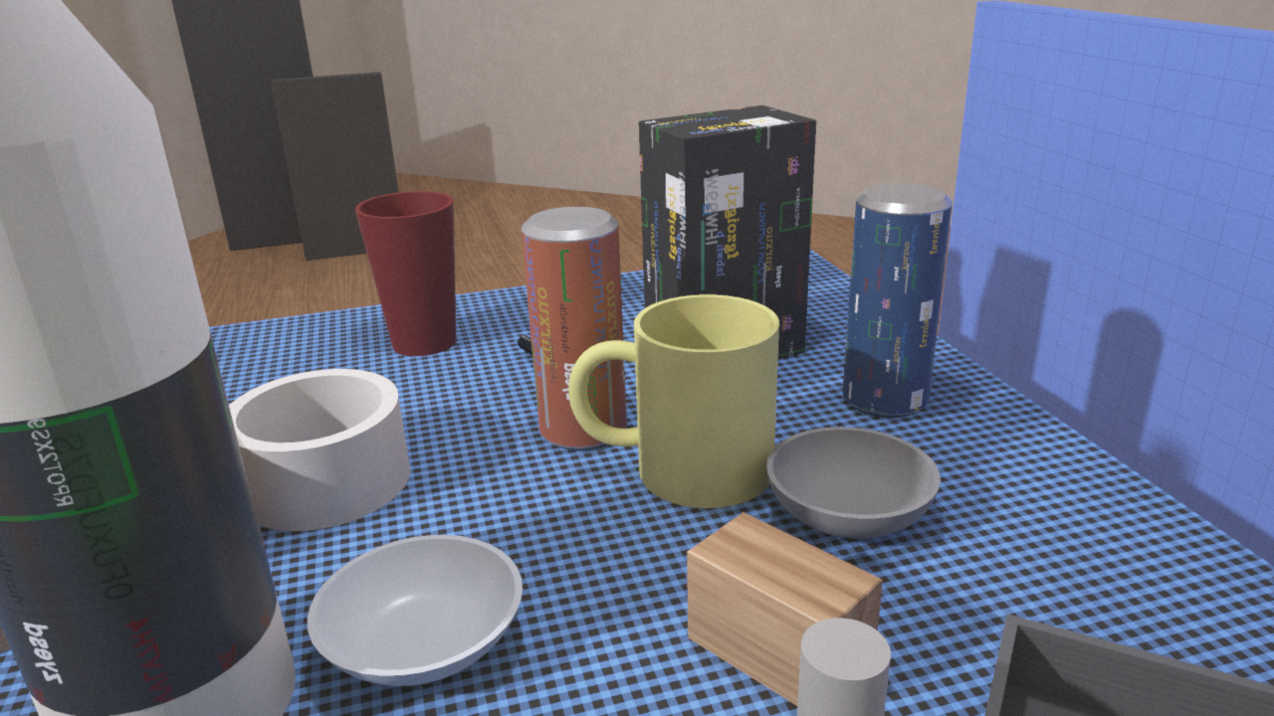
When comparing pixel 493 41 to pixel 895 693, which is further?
pixel 493 41

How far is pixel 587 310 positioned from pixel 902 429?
204mm

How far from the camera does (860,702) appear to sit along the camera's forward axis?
27.4 cm

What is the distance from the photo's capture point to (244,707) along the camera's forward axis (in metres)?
0.346

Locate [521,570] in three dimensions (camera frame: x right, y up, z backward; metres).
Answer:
(-0.056, -0.102, -0.445)

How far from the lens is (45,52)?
0.254 m

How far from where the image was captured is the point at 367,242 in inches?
24.97

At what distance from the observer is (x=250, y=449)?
1.517 feet

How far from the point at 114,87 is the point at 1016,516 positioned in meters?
0.430

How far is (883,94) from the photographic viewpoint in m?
3.466

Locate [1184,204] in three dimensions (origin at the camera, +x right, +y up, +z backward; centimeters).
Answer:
(37.6, 10.5, -63.6)

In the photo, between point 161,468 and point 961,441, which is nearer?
point 161,468

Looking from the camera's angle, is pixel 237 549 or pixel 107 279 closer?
pixel 107 279

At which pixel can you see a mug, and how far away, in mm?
(695, 398), 459 mm

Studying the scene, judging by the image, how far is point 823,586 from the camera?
0.356 meters

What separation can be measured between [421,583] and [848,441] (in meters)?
0.235

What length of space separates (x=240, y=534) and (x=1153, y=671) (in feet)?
1.094

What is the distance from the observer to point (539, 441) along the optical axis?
55.5 cm
